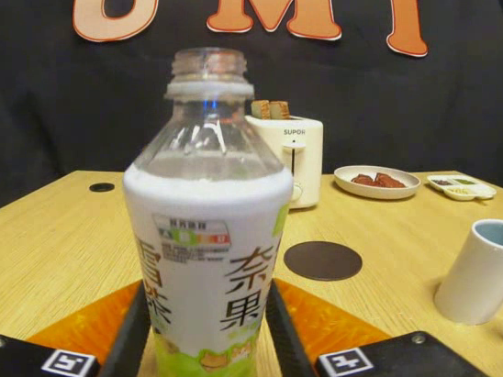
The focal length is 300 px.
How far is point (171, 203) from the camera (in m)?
0.088
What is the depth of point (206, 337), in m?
0.104
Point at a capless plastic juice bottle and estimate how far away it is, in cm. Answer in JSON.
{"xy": [204, 251], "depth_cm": 9.2}
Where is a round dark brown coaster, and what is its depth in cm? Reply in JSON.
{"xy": [322, 260], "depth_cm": 29.3}
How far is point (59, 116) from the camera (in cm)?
74.2
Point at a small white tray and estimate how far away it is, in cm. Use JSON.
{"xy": [462, 188], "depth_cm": 47.9}
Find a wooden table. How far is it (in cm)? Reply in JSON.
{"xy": [10, 260], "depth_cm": 26.8}
